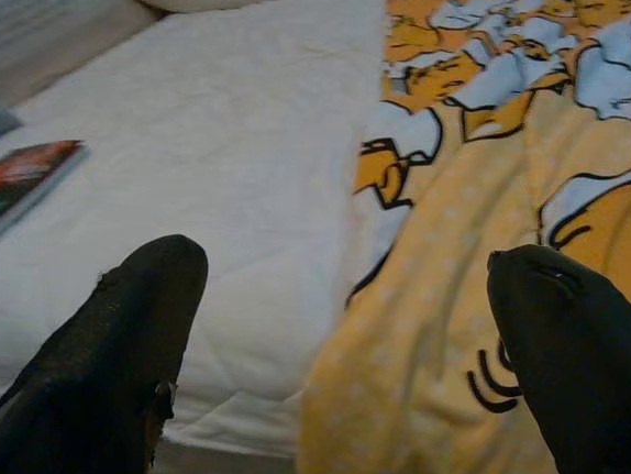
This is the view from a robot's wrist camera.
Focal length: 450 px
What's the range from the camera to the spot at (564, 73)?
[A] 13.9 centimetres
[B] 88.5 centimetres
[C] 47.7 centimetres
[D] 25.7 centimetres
C
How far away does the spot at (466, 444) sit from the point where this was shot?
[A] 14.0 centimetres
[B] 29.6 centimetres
B
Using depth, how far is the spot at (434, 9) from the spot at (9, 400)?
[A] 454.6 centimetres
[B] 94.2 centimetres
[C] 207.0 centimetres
B
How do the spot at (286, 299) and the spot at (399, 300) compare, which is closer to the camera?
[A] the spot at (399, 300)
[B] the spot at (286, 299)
A
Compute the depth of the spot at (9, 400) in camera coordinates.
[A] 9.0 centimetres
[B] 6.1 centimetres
B
